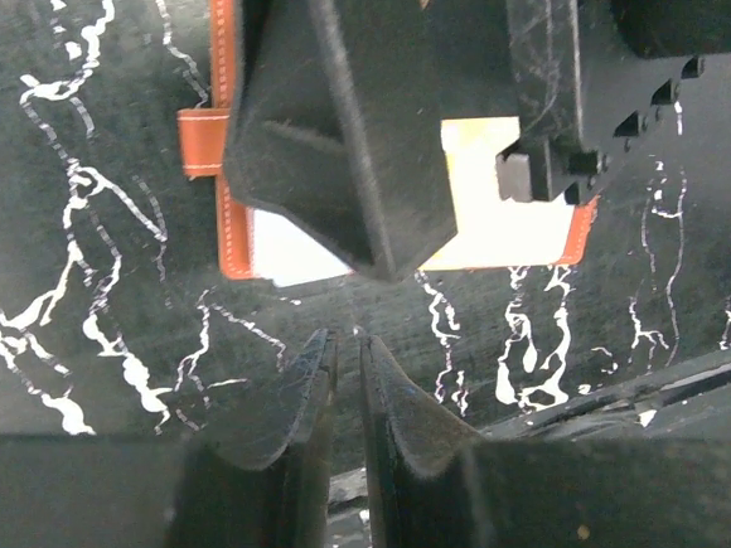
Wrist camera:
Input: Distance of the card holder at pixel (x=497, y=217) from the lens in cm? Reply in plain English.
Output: The camera is separated from the card holder at pixel (x=497, y=217) by 22.2 cm.
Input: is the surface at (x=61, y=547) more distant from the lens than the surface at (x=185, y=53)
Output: no
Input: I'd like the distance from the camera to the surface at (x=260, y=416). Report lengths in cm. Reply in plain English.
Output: The distance from the camera to the surface at (x=260, y=416) is 8.7 cm.
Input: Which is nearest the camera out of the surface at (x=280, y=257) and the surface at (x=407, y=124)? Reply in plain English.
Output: Of the surface at (x=280, y=257) and the surface at (x=407, y=124), the shallower in depth is the surface at (x=407, y=124).
